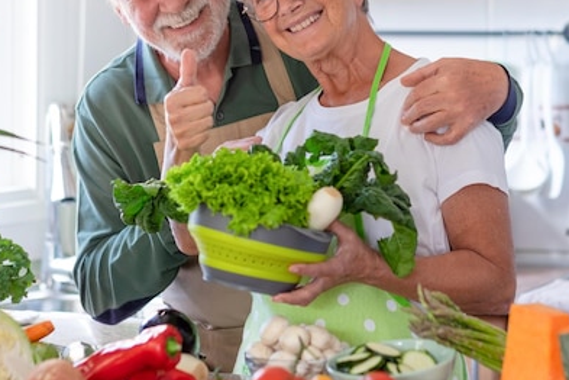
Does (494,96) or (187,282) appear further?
(187,282)

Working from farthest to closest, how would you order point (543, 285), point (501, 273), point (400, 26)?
point (400, 26)
point (543, 285)
point (501, 273)

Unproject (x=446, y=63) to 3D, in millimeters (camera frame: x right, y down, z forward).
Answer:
(255, -199, 2162)

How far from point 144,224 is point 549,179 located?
2.25 metres

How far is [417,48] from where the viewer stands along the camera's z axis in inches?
167

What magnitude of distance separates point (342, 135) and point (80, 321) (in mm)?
898

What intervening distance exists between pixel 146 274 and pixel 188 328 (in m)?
0.24

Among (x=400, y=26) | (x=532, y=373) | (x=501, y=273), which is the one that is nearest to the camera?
(x=532, y=373)

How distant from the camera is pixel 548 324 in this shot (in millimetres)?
1675

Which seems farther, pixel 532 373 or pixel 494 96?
pixel 494 96

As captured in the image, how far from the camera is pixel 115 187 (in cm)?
205

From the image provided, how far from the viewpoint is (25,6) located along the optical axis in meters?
4.10

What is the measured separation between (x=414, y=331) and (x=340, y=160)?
27cm

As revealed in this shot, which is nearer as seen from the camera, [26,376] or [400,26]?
[26,376]

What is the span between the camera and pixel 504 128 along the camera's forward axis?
91.3 inches

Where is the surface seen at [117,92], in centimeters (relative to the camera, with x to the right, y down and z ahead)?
(-31, -18, 253)

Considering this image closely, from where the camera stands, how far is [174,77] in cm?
253

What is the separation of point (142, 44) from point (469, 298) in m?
0.85

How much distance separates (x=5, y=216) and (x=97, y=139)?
1532 mm

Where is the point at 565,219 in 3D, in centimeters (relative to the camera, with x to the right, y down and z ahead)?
(84, 9, 410)

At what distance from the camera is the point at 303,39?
2130 mm

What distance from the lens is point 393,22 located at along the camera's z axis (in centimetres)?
425

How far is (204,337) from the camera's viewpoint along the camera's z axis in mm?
2598
